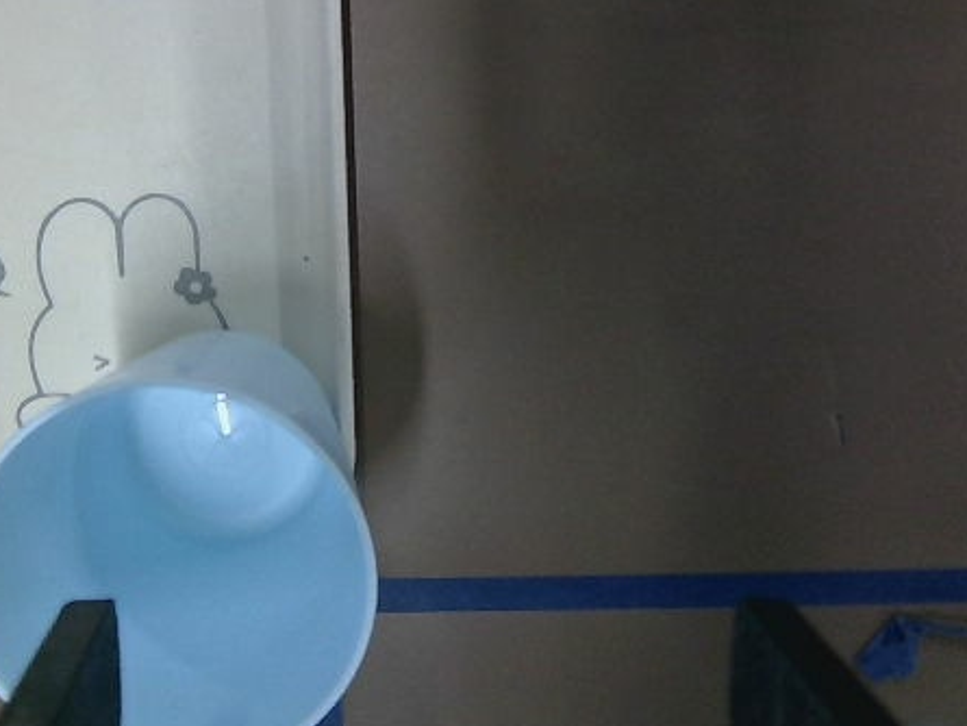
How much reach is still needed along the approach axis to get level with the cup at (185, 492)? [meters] Roughly 0.105 m ahead of the tips.
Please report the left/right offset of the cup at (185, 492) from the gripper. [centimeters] That's 5.9 cm left.
